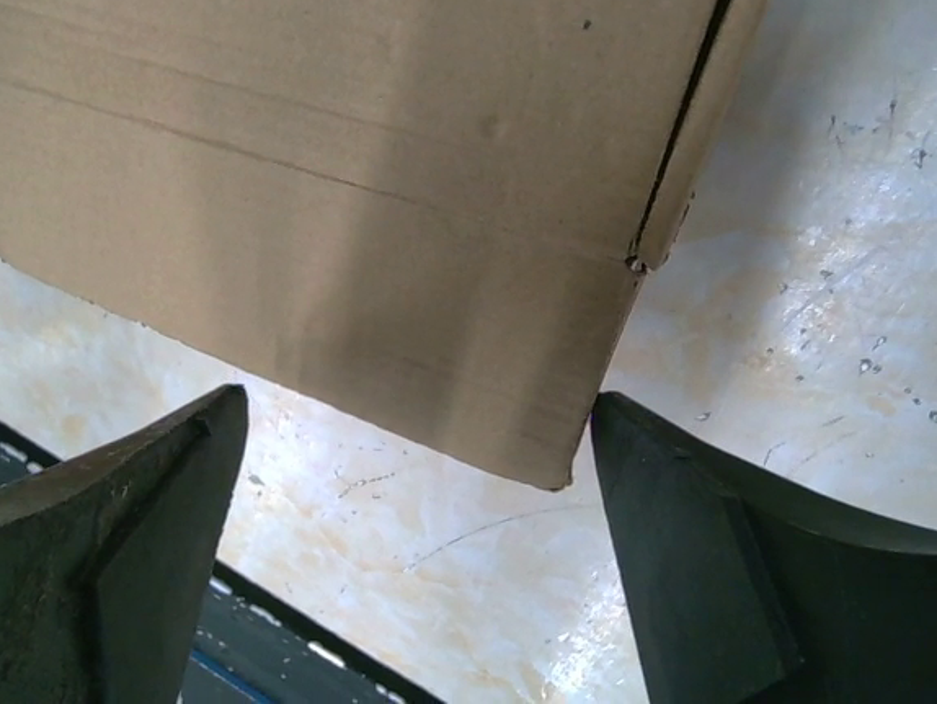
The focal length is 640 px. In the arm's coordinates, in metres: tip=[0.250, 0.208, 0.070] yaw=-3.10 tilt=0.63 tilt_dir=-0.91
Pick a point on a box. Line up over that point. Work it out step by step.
Box: at (379, 160)
Where the gripper would land: (411, 403)
Offset right in the picture ~ -0.005 m
Offset up in the picture ~ 0.056 m
Picture right, in the arm's axes = (cos(yaw), sin(yaw)) = (cos(-3.10), sin(-3.10)) = (-0.999, -0.042)
Picture up, in the arm's axes = (-sin(yaw), cos(yaw)) = (0.042, -0.999)
Move = offset right * picture right + offset up * picture up = -0.005 * (-0.999, -0.042) + 0.056 * (0.042, -0.999) = (0.007, -0.056) m
Target = tip + move = (0.250, 0.208) + (0.007, -0.056) = (0.257, 0.152) m
Distance to move = sqrt(0.007**2 + (-0.056)**2) = 0.056 m
Already lined up (within 0.02 m)? 0.056 >= 0.02, so no
